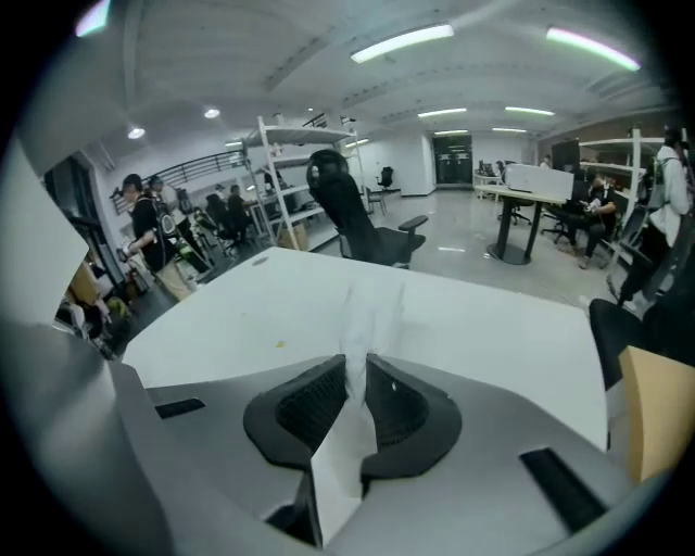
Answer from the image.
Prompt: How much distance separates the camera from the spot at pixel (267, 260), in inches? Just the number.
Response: 18.2

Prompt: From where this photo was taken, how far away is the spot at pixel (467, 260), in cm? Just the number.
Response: 164.4

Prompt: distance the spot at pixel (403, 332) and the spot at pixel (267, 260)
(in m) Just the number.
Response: 0.448

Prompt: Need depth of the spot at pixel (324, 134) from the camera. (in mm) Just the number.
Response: 2137

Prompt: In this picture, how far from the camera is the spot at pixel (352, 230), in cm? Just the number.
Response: 91.5

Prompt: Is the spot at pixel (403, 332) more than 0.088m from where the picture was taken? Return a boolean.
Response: True

